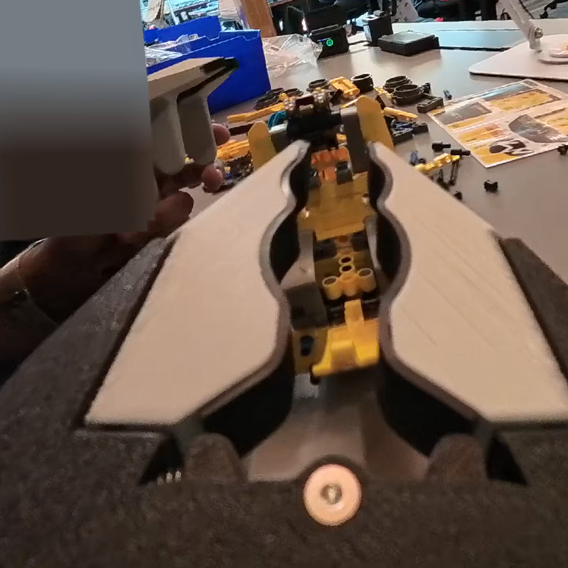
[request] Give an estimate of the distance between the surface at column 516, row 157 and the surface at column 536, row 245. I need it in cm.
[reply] 12.3 cm
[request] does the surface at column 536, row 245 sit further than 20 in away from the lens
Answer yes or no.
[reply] No
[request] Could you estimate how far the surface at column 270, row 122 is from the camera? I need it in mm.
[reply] 238 mm
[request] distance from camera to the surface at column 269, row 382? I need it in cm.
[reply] 7.4 cm
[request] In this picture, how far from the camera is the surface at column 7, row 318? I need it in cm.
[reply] 38.2 cm
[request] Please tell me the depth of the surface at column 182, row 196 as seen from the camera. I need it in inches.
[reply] 13.5 in
